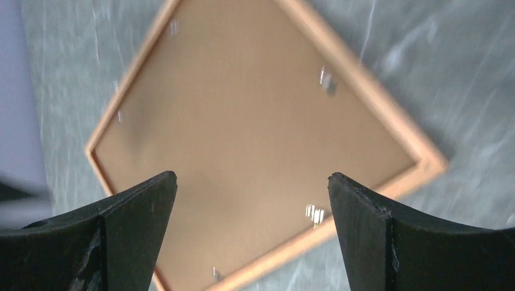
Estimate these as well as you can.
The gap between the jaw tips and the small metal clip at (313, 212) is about 6 inches.
